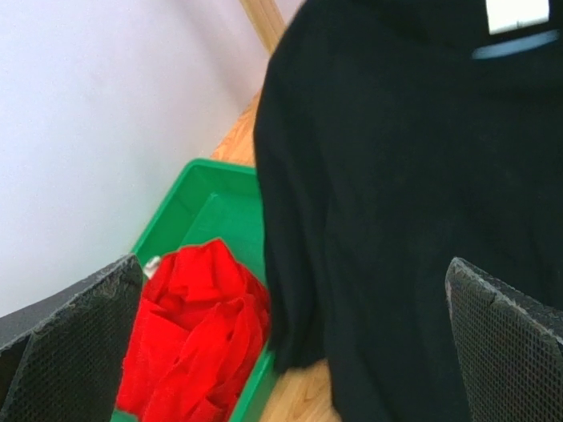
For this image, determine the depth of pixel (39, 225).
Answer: 24.2 inches from the camera.
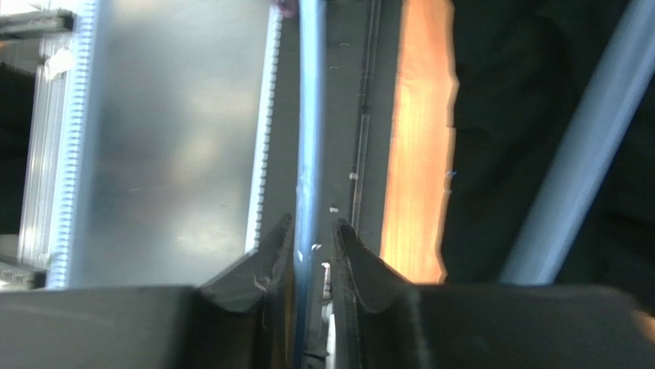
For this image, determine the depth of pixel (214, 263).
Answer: 19.5 inches from the camera.
